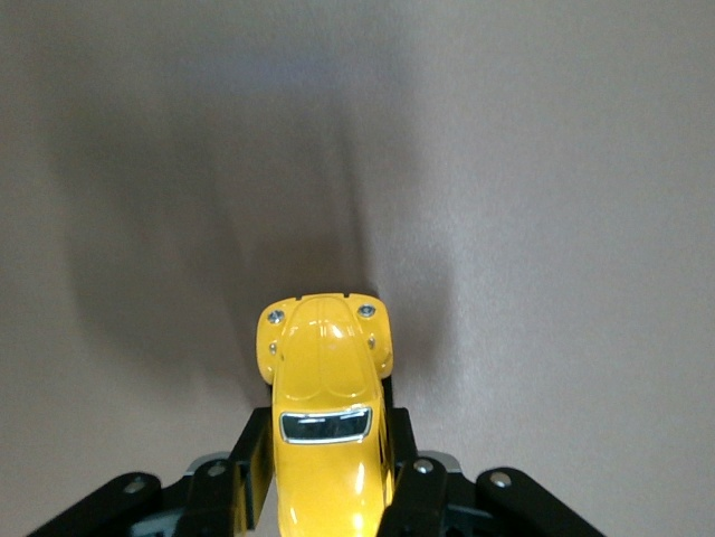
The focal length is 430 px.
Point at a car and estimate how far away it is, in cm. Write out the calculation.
Position in the image: (324, 346)
Endpoints: (272, 415), (384, 414)
Span in pixels = sqrt((384 - 272)^2 + (415 - 414)^2) = 112 px
Actual span: about 3.4 cm
Depth = focal length * actual span / span in pixels = 430 * 3.4 / 112 = 13.1 cm
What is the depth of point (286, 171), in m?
0.152
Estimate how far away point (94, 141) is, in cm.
15.0
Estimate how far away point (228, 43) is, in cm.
14.5
